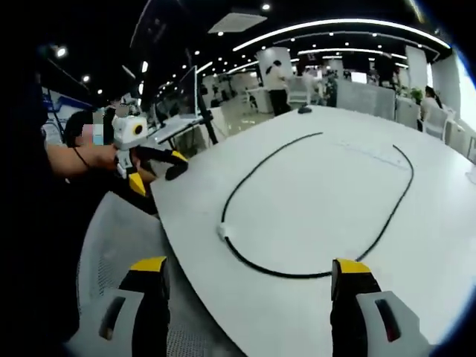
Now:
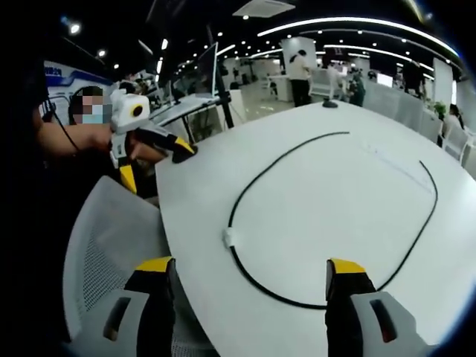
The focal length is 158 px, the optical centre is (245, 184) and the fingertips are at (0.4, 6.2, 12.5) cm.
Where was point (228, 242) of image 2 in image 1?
[223, 234]
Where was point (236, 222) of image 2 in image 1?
[228, 218]
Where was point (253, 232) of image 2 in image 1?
[244, 223]
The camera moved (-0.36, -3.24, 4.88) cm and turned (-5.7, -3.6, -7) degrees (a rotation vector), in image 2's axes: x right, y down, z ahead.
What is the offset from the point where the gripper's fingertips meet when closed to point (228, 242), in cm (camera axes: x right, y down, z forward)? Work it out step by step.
In image 1: (223, 234)
Lens distortion: small
Corrected for the turn = (223, 234) rotated by (5.7, 3.6, 7) degrees = (229, 215)
Shift in y = 215 - 242 = -27 px
Pixels from centre = 215 - 184 = 31 px
Depth = (focal length * move down - pixels from centre * move ahead) / shift = (158 * (-3.24) - 31 * 4.88) / (-27) = (-511.92 - 151.28) / (-27) = -663.2 / (-27) = 24.6 cm
Right of the camera: about -2.7 cm
Down from the camera: about 9.4 cm
Offset = (right, down, depth) - fingertips = (-2.7, 9.4, 24.6) - (0.4, 6.2, 12.5) = (-3.1, 3.2, 12.1) cm
Between the fingers? no
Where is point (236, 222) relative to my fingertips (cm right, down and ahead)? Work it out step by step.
In image 1: (228, 218)
Lens distortion: small
Corrected for the turn = (228, 218) rotated by (5.7, 3.6, 7) degrees = (235, 200)
Shift in y = 200 - 222 = -22 px
Pixels from centre = 200 - 184 = 16 px
Depth = (focal length * move down - pixels from centre * move ahead) / shift = (158 * (-3.24) - 16 * 4.88) / (-22) = (-511.92 - 78.08) / (-22) = -590 / (-22) = 26.8 cm
Right of the camera: about -1.6 cm
Down from the camera: about 6.6 cm
Offset = (right, down, depth) - fingertips = (-1.6, 6.6, 26.8) - (0.4, 6.2, 12.5) = (-2.0, 0.4, 14.3) cm
Between the fingers? no
